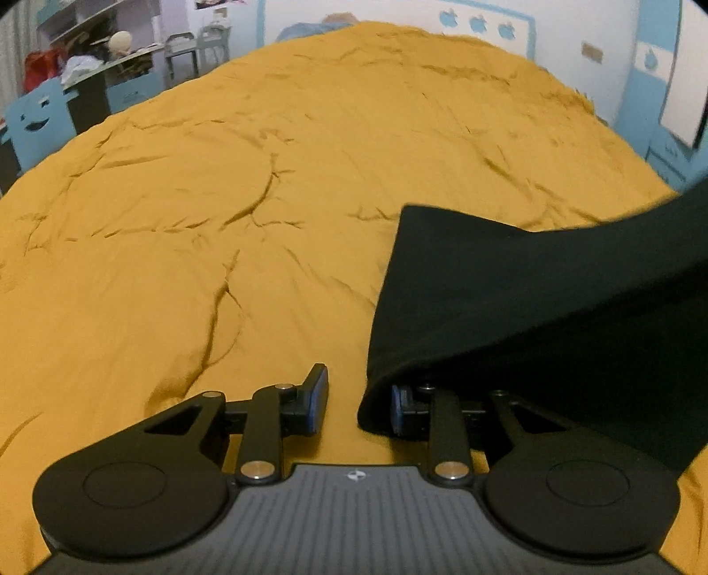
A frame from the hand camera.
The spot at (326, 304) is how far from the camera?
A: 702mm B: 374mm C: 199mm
C
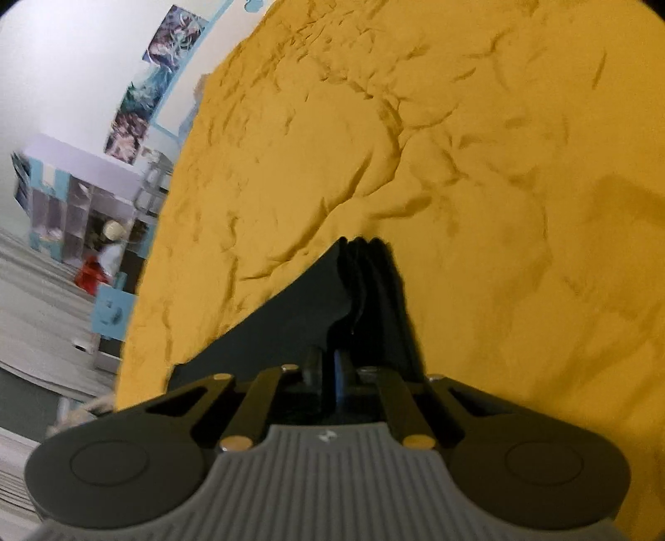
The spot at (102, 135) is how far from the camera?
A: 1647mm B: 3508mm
A
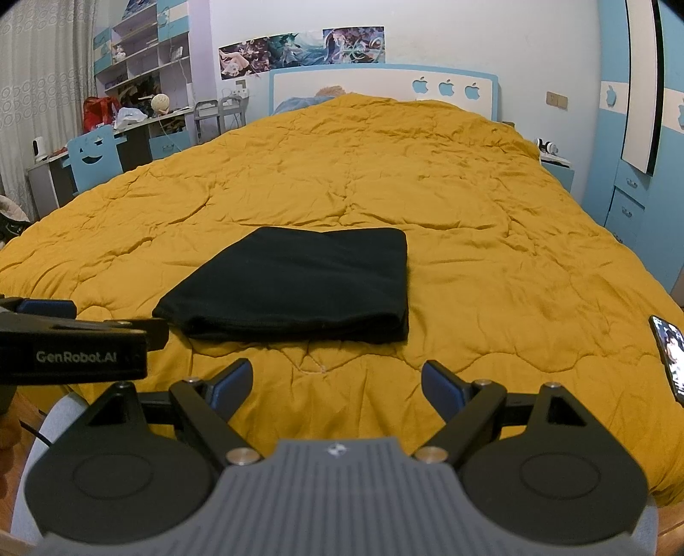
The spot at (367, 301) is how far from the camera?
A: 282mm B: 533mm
A
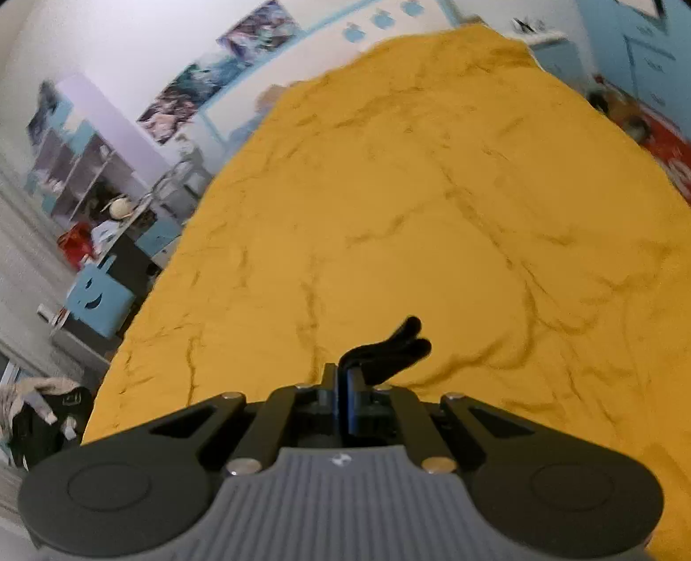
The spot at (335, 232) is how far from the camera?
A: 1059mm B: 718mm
B
